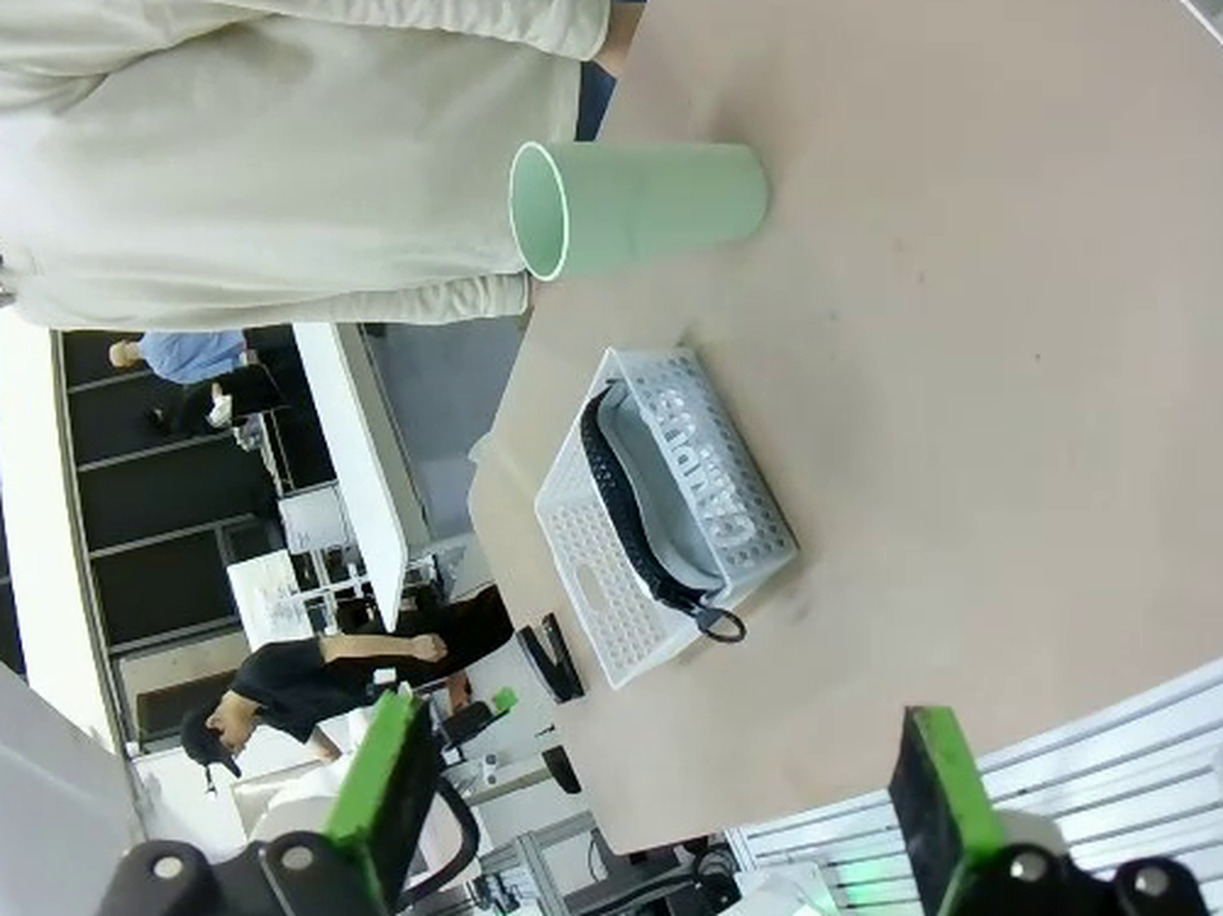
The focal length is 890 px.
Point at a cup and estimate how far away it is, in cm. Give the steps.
Pixel: (648, 211)
Edge pixels: (638, 145), (638, 260)
Size in the image = 260 - 145 = 115 px
Physical size ~ 6.8 cm
Distance = focal length * physical size / size in the image = 890 * 6.8 / 115 = 52.6 cm
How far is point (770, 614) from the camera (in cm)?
65.9
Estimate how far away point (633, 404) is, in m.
0.638
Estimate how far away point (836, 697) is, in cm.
61.0
